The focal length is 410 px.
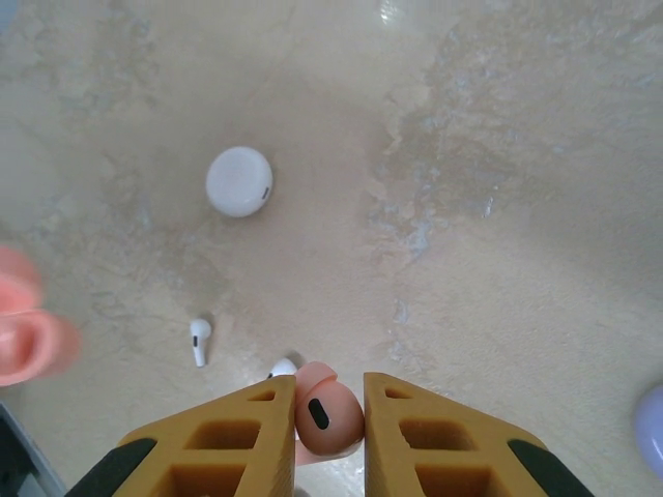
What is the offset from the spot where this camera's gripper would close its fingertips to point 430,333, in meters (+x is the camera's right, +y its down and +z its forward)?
(0.057, 0.016, 0.138)

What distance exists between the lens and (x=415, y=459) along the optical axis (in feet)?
0.194

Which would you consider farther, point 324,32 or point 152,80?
point 152,80

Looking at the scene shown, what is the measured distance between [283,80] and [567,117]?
190mm

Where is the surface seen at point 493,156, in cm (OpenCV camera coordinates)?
(9.5, -5.1, 23.4)

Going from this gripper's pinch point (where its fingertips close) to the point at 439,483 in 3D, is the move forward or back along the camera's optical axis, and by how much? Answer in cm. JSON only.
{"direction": "back", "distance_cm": 3.4}

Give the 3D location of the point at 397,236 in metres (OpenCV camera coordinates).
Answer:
(0.041, -0.006, 0.249)

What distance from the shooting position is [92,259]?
1.145ft

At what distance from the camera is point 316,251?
0.268 metres

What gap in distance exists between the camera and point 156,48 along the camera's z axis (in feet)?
1.182

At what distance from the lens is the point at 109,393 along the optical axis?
319mm

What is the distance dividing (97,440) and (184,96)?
0.283 metres

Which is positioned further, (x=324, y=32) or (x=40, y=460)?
(x=40, y=460)

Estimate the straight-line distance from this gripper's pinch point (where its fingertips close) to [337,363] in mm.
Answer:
162

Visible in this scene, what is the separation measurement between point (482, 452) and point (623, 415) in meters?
0.183

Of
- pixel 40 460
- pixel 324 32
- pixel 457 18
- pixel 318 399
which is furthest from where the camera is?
pixel 40 460

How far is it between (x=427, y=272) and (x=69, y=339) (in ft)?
0.586

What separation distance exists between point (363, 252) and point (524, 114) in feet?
0.401

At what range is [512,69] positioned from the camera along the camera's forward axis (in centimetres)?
23.7

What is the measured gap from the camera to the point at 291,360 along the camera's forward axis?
26.3cm

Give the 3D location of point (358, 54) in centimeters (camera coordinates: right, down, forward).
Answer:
(2.1, -13.2, 27.9)

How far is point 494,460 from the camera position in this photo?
5.9cm

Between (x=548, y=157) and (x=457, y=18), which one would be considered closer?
(x=548, y=157)

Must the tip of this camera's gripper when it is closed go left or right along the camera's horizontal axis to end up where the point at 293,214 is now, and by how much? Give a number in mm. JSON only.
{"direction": "left", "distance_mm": 25}

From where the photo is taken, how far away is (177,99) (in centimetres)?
34.0

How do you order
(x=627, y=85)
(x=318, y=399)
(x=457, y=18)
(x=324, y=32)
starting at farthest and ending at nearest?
(x=324, y=32) → (x=457, y=18) → (x=627, y=85) → (x=318, y=399)

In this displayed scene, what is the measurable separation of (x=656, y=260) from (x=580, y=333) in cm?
5.0
